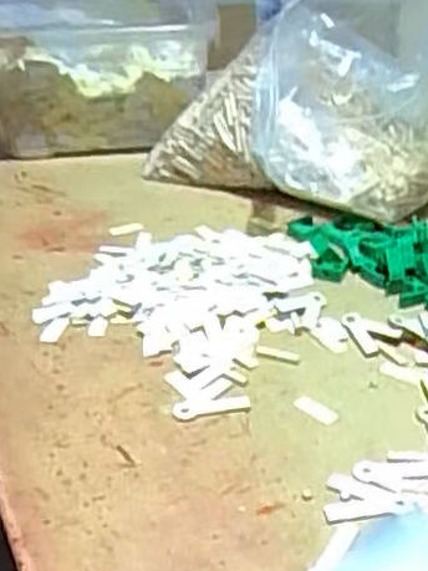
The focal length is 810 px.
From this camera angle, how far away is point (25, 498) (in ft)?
1.371

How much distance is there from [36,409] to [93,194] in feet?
1.014

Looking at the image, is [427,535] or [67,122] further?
[67,122]

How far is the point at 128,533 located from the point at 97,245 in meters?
0.310

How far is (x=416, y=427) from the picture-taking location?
45.6cm

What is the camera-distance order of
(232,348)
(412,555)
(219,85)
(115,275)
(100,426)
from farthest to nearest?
1. (219,85)
2. (115,275)
3. (232,348)
4. (100,426)
5. (412,555)

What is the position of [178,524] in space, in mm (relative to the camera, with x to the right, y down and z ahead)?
(-18, 121, 403)

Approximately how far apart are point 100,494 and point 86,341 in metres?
0.146

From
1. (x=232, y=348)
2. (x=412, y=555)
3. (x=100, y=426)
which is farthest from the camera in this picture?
(x=232, y=348)

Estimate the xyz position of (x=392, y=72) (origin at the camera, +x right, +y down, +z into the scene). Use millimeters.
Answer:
(169, -200, 772)

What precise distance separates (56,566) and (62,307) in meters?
0.232

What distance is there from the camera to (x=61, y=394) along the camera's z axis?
0.499 metres

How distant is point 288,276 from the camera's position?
60.9cm

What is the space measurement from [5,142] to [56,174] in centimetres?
8.0

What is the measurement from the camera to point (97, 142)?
0.816 metres

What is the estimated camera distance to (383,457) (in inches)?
17.13

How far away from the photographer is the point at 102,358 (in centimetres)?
53.2

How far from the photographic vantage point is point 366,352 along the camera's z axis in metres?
0.527

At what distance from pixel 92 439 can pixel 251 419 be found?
0.305 feet

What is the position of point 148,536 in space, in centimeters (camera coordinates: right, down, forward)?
(-3.3, 12.5, 39.7)

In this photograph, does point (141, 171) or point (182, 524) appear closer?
point (182, 524)

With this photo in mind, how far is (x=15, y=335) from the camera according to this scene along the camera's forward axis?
1.823 feet

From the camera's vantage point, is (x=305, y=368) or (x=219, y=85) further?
(x=219, y=85)
